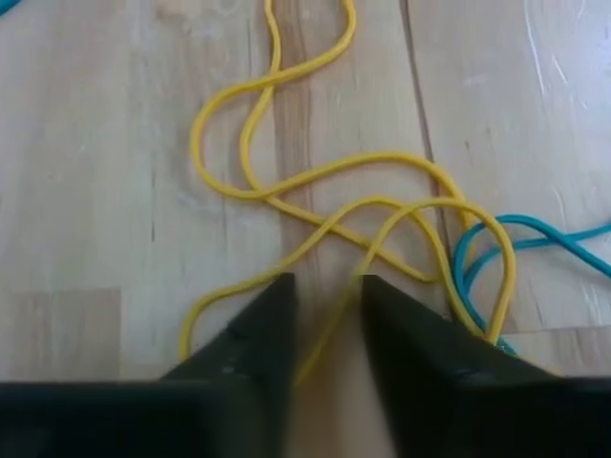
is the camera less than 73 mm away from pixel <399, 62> no
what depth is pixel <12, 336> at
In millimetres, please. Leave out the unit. 95
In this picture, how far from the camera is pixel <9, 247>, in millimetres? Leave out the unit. 99
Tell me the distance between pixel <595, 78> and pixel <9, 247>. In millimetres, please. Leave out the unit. 162
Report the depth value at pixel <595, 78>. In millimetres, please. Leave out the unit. 116
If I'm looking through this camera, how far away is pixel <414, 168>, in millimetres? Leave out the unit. 108
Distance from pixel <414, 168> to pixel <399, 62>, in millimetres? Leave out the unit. 31
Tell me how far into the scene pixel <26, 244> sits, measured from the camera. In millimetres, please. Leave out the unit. 100
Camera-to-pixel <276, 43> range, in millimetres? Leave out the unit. 114
